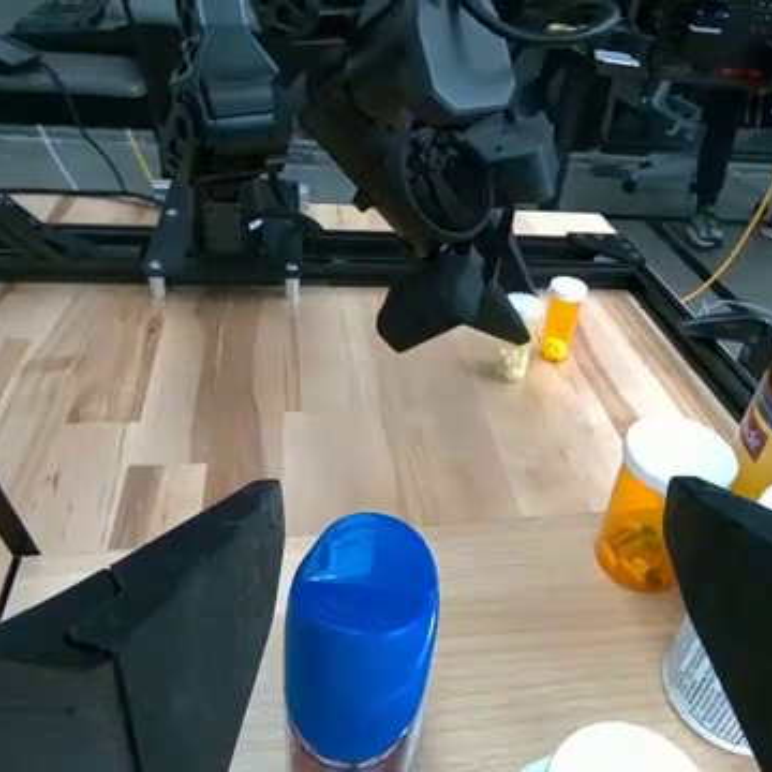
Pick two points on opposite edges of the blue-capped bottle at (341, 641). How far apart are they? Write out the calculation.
Actual size: about 3.9 cm
Edges: (284, 641), (436, 641)
Apparent size = 436 - 284 = 152 px
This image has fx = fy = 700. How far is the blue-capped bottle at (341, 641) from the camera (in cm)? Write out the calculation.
Depth = focal length * actual size / apparent size = 700 * 3.9 / 152 = 18.0 cm
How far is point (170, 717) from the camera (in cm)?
6.8
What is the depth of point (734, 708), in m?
0.088
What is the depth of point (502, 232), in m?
0.427
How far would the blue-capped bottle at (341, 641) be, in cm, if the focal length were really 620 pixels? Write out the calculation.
Depth = focal length * actual size / apparent size = 620 * 3.9 / 152 = 15.9 cm
